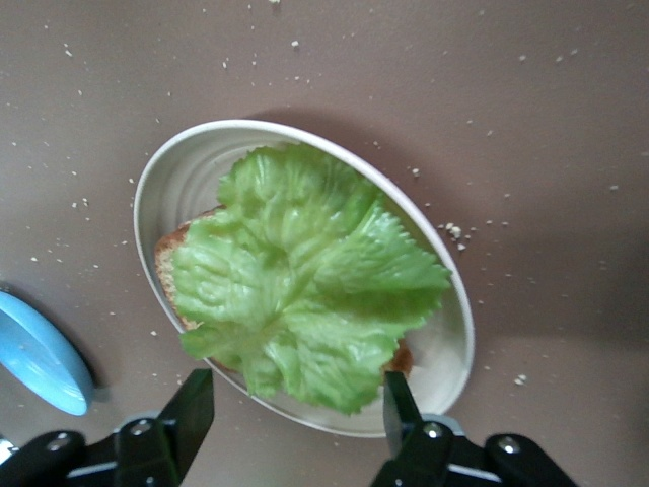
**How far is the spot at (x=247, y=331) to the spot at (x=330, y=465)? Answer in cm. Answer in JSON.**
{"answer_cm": 20.5}

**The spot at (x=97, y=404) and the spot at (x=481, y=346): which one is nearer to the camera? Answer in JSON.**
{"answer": "spot at (x=481, y=346)"}

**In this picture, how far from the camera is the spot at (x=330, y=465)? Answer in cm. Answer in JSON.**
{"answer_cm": 33.2}

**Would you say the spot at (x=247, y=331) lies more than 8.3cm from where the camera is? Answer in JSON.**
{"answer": true}

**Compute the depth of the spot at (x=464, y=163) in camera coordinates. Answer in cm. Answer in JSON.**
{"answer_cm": 15.5}

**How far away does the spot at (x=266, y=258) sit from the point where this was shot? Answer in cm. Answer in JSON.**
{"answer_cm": 18.1}

